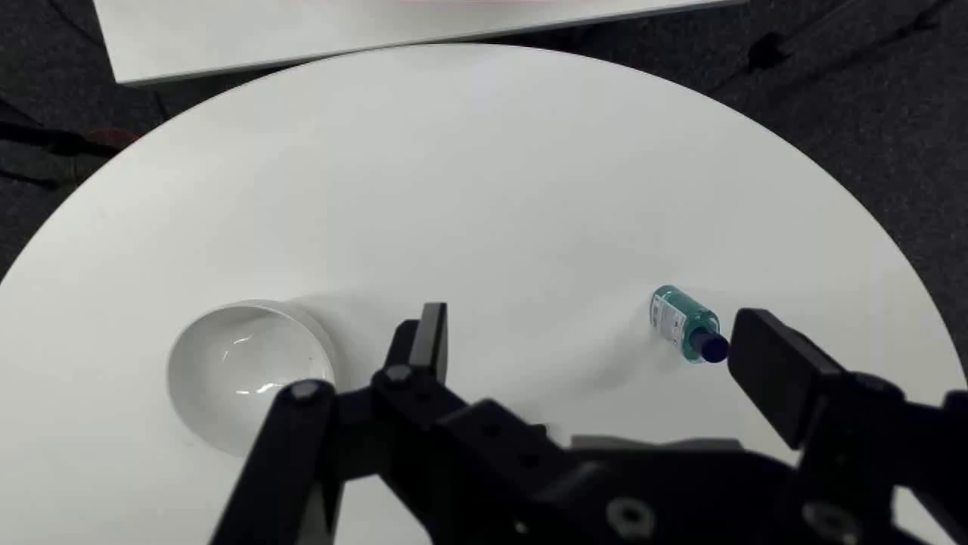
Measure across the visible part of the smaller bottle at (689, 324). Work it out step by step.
True span: about 4.3 cm
Edge pixels: (672, 343), (706, 308)
Span in pixels = sqrt((706 - 672)^2 + (343 - 308)^2) = 49 px
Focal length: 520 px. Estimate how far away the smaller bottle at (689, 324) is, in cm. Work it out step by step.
Distance from the camera = focal length * true span / span in pixels = 520 * 4.3 / 49 = 45.6 cm
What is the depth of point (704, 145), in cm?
49.9
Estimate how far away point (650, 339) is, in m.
0.539
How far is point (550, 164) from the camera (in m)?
0.502
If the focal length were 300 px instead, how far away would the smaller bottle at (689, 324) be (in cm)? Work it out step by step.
Distance from the camera = focal length * true span / span in pixels = 300 * 4.3 / 49 = 26.3 cm
